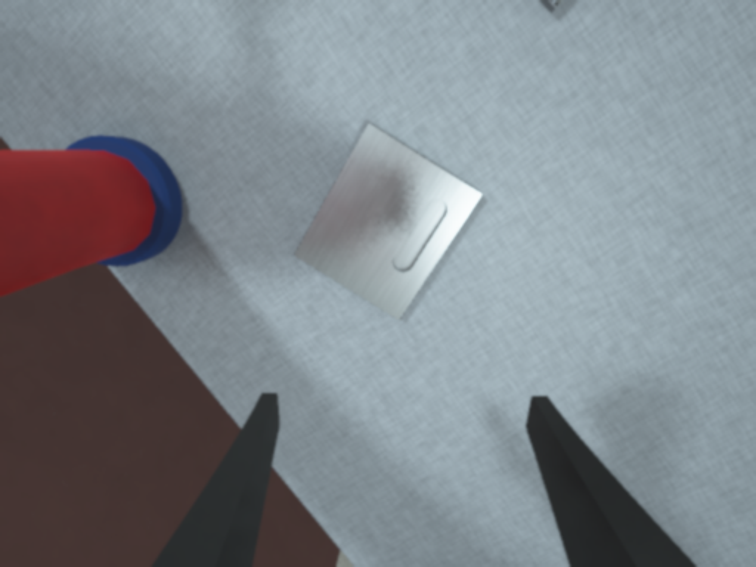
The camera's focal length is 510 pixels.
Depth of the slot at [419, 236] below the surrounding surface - 6 millimeters
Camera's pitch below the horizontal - 74°
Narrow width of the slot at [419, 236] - 15 millimeters
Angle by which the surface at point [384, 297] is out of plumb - 90°
